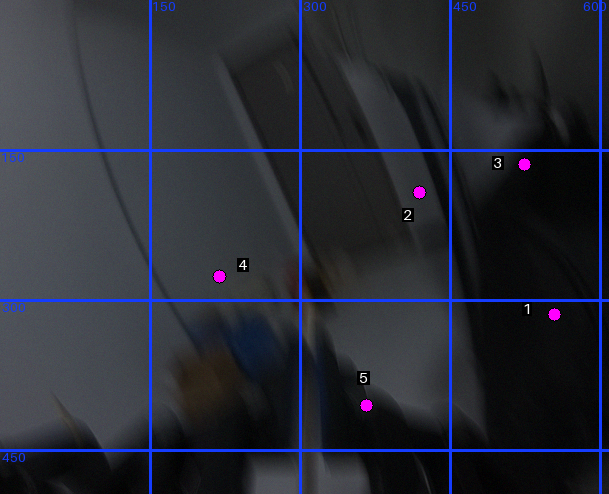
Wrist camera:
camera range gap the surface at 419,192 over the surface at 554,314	1839 mm
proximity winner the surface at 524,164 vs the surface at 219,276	The surface at 524,164
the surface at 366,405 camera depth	73 mm
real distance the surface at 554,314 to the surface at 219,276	1485 mm
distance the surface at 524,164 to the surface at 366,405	264 mm
